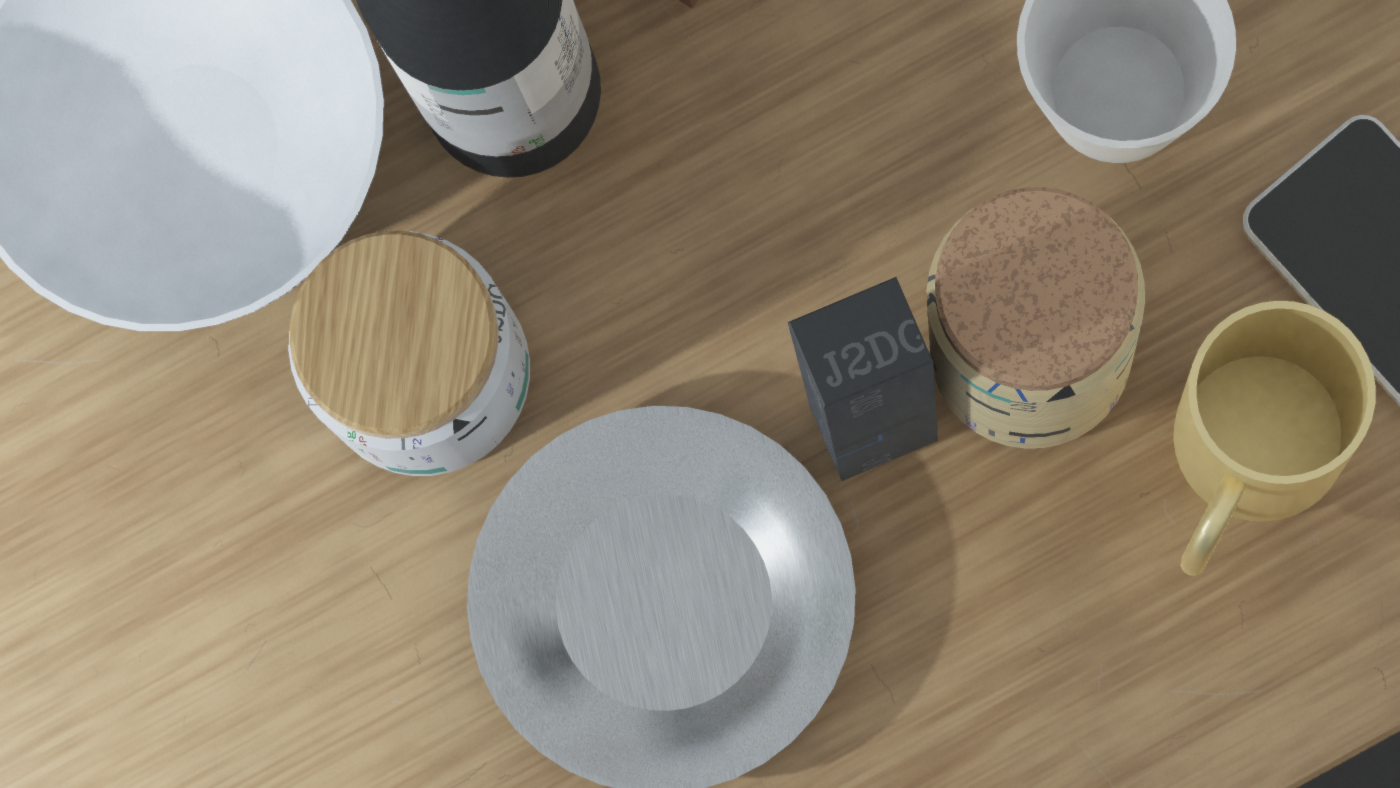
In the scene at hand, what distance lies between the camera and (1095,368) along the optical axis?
4.625ft

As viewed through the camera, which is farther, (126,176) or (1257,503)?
(126,176)

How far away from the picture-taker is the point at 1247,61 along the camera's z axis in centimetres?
156.6

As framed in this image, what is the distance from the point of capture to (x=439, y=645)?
1.549m

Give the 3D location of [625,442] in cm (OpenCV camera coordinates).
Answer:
(-3.1, 2.0, 154.3)

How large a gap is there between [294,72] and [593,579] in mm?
252

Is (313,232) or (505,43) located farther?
(313,232)

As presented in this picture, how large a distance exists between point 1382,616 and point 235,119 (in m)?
0.523

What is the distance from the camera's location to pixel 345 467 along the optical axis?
5.134ft

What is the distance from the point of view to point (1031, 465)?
60.79 inches

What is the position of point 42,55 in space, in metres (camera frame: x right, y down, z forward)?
(-0.278, -0.143, 1.579)

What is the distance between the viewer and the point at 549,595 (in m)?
1.544

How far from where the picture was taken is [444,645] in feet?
5.083

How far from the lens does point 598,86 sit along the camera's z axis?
1.573 meters

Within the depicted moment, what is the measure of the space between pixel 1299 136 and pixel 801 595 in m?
0.283

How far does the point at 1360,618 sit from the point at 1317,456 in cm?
6.8

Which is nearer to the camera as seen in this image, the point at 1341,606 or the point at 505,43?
the point at 505,43
